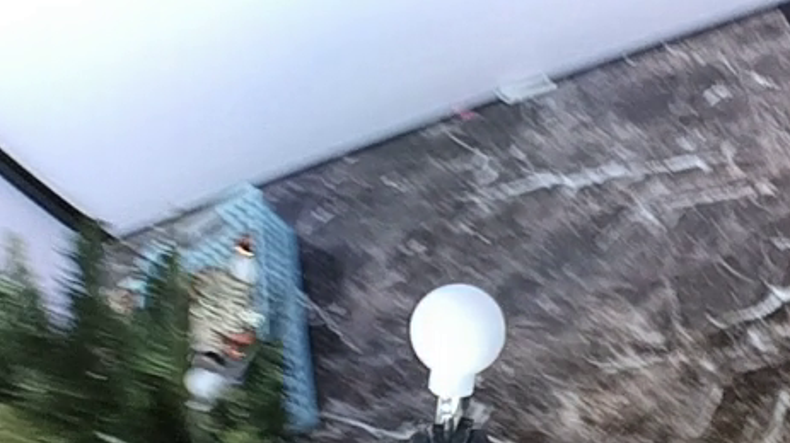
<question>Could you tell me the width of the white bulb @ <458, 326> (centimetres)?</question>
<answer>1.6 cm</answer>
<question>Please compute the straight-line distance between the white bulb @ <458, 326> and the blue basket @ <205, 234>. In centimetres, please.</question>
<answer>67.6 cm</answer>
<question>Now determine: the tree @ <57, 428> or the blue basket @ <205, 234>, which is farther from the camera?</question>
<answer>the blue basket</answer>
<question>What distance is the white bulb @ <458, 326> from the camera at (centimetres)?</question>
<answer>9.5 cm</answer>
